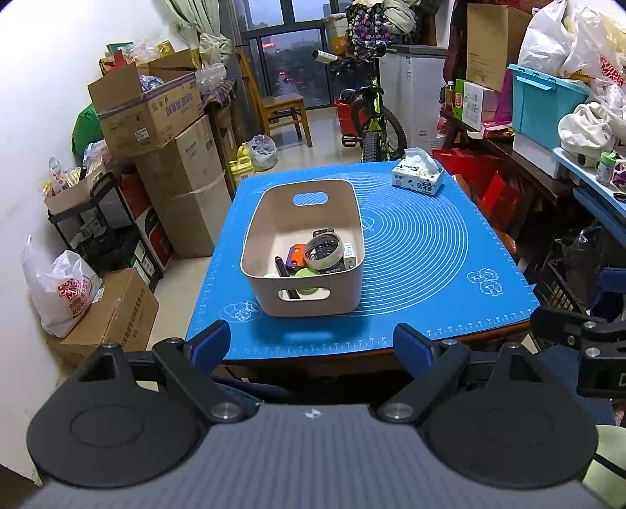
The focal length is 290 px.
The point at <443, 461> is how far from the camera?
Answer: Its depth is about 0.040 m.
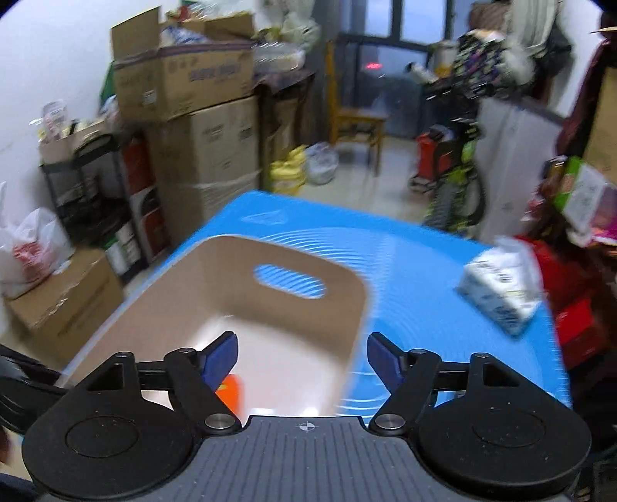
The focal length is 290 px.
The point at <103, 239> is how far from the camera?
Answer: Its depth is about 0.869 m.
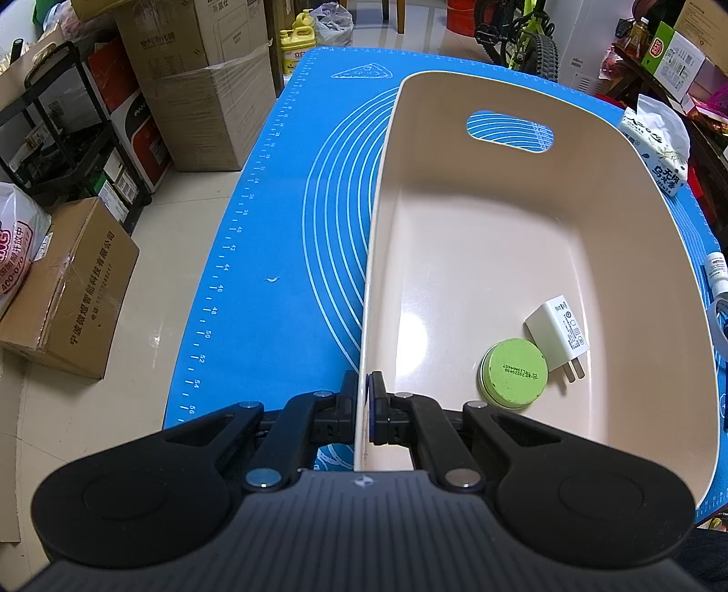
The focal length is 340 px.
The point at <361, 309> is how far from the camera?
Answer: Its depth is about 0.251 m.
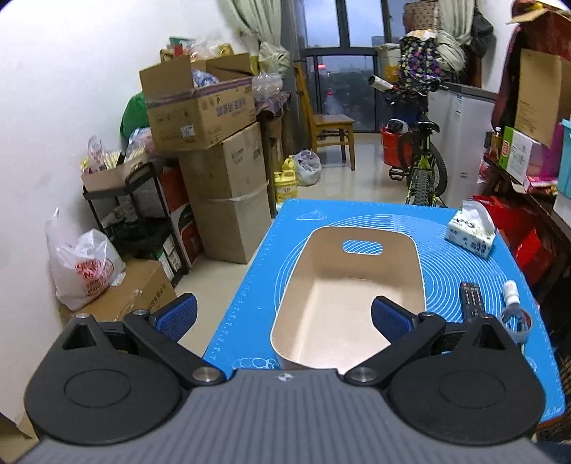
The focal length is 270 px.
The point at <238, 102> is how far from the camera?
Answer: Its depth is about 1.058 m.
